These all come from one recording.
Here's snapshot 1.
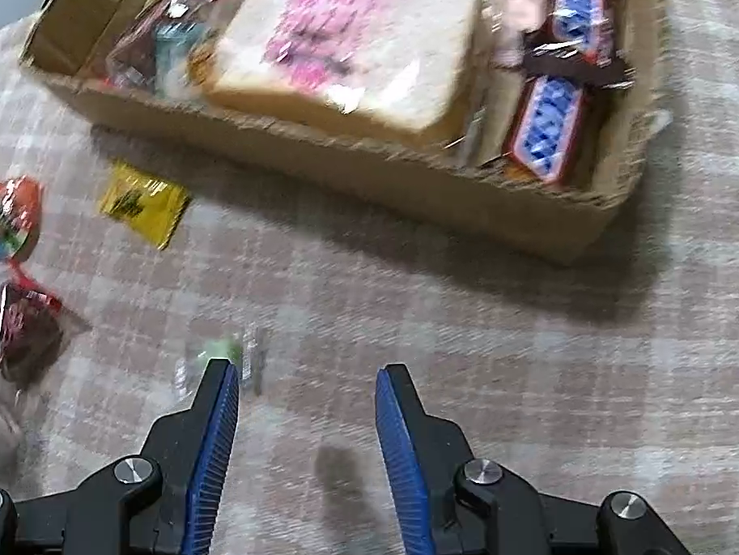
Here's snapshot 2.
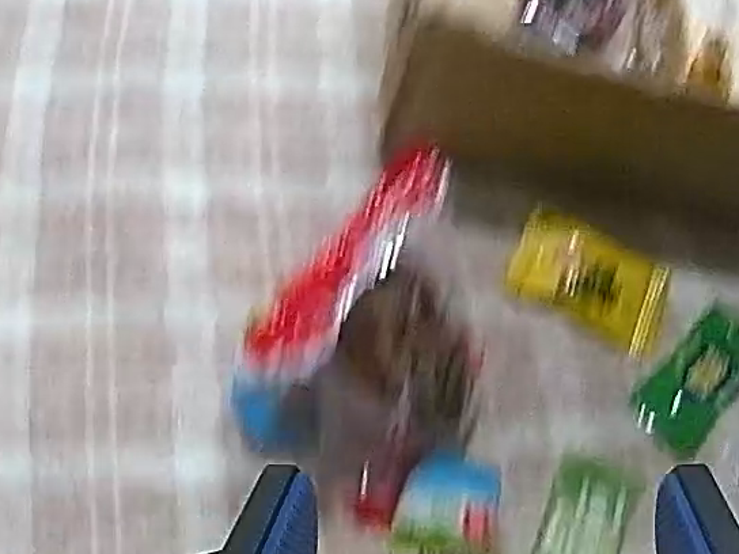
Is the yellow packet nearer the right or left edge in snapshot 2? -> right
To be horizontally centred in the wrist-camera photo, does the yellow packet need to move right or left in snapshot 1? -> right
